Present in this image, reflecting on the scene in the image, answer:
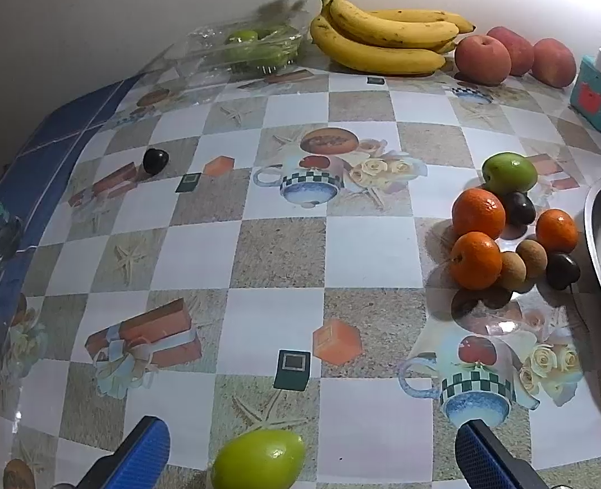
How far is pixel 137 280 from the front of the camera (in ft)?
0.82

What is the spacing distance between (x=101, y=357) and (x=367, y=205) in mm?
234

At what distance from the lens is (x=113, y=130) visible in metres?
0.41

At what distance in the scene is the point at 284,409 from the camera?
0.594 feet

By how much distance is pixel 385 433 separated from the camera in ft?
0.54

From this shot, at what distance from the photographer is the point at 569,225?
202 millimetres

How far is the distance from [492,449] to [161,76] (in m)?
0.62

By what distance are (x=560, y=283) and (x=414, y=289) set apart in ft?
0.38

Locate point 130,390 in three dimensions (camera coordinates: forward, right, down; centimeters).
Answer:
(19.8, -11.7, 9.3)

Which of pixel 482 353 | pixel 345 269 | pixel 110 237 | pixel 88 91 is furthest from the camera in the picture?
pixel 88 91

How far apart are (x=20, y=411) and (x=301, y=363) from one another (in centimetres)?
24.6

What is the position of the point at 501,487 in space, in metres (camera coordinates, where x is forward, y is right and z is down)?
(0.060, 0.052, 0.059)

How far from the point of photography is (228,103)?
39.0 cm

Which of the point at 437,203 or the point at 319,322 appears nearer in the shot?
the point at 319,322

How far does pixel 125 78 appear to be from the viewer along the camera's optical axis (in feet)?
1.77

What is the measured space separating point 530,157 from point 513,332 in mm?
204

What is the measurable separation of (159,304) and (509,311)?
0.25m

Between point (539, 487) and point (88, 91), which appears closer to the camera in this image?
point (539, 487)

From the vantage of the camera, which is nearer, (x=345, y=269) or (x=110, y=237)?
(x=345, y=269)

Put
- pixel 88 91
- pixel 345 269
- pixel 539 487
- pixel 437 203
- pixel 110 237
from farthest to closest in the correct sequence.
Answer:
pixel 88 91 > pixel 110 237 > pixel 437 203 > pixel 345 269 > pixel 539 487

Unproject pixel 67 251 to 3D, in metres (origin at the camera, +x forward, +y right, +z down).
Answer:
(0.287, -0.231, -0.006)

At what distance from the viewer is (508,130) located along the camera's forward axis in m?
0.32

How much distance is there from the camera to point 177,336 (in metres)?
0.22
